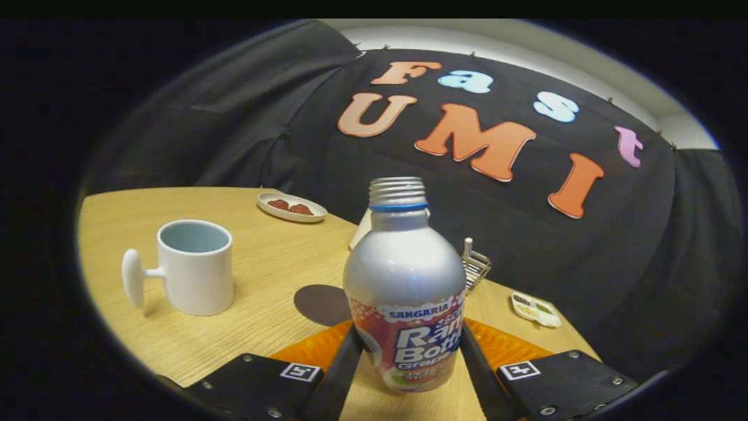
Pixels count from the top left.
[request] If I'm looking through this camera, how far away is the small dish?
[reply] 54.9 cm
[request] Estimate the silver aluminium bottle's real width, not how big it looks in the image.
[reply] 5.9 cm
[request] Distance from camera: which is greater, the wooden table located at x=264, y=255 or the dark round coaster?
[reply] the wooden table
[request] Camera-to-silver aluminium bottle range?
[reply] 9.4 cm
